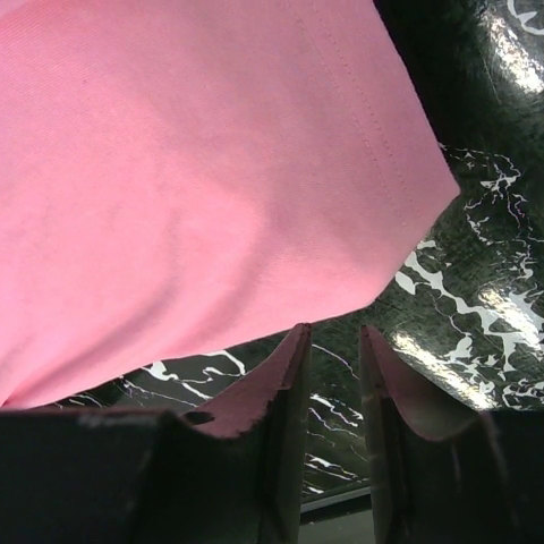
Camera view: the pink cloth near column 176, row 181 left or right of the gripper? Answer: Left
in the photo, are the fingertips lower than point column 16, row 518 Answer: No
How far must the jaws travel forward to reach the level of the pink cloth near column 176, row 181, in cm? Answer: About 6.1 centimeters
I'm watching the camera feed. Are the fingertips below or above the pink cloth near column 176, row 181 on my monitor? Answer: Below
